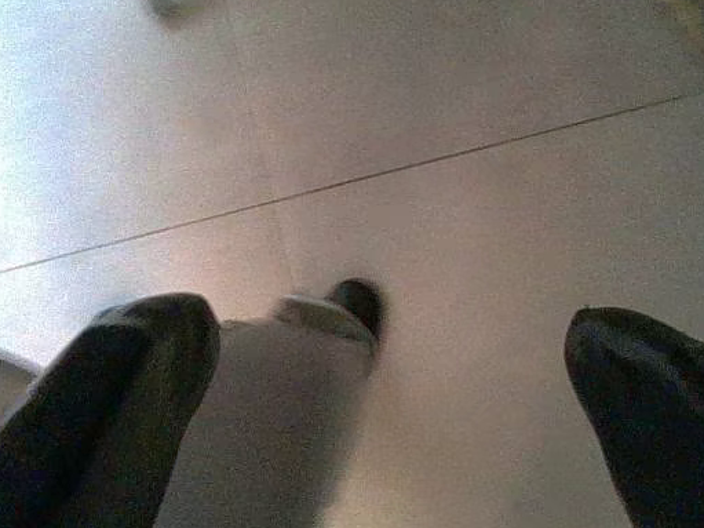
I need the actual distance from the point at (488, 366) to the point at (139, 320), not the on-screen one.
=> 553 millimetres.
What depth does the camera see the point at (139, 320) at?
=> 81 millimetres.
Tell me the distance from the camera to the point at (95, 133).
=> 623 millimetres.
Quick one: depth of the point at (488, 366)?
=> 595 millimetres.
depth of the point at (509, 164)
=> 591 millimetres.
